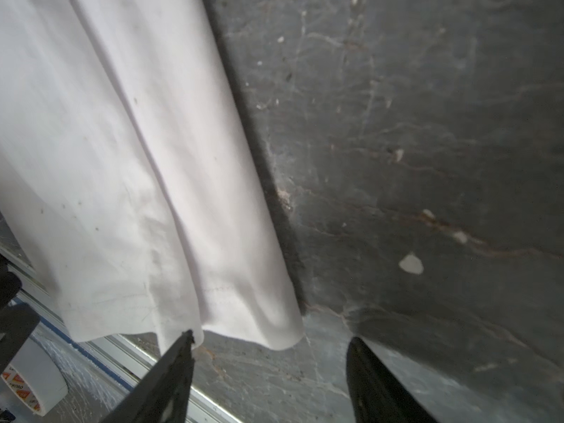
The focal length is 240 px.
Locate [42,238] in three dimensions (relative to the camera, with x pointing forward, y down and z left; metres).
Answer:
(0.149, 0.017, 0.159)

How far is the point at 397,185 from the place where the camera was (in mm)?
80

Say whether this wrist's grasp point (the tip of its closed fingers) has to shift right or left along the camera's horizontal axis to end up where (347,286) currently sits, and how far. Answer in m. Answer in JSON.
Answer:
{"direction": "right", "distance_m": 0.032}

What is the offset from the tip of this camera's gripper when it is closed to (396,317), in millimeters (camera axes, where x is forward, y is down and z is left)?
(2, -11, -51)

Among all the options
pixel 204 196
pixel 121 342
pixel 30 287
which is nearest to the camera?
pixel 204 196

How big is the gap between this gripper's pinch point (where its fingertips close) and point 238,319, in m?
0.024

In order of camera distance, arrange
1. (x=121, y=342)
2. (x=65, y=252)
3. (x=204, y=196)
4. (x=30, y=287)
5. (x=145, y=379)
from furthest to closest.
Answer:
(x=30, y=287) → (x=121, y=342) → (x=65, y=252) → (x=204, y=196) → (x=145, y=379)

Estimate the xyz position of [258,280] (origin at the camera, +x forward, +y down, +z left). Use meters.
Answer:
(0.104, 0.028, 0.011)

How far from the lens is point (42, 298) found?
22.0 cm

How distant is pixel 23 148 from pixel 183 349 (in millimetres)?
132

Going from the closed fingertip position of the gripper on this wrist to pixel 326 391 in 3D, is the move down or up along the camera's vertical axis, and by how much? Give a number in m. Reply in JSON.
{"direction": "down", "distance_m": 0.037}

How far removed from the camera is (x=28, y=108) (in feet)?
0.353

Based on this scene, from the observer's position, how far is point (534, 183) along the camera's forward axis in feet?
0.224

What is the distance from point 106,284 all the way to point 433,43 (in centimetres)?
19.0

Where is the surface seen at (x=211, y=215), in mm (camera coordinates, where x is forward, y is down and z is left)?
(105, 2, 32)

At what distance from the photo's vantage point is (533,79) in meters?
0.062

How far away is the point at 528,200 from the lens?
7.0 centimetres

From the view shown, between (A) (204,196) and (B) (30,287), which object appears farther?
(B) (30,287)

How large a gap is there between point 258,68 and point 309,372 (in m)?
0.133

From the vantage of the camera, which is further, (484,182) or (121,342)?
(121,342)

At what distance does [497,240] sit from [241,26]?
0.104 metres

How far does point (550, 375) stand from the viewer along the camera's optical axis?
0.084m

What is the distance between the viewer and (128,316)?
14.6 centimetres

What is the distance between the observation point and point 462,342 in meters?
0.090

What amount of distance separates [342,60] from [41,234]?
0.199 m

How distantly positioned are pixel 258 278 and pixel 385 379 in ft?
0.181

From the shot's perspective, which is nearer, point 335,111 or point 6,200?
point 335,111
